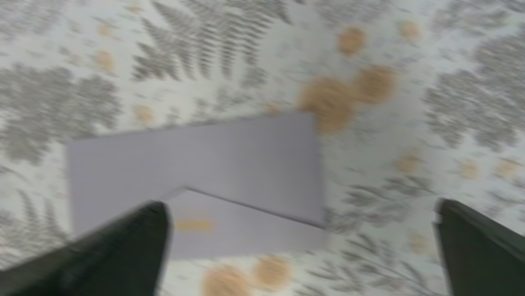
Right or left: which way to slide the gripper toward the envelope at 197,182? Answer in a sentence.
I'm going with left.
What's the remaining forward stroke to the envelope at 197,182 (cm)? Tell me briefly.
About 15.1 centimetres, forward only.
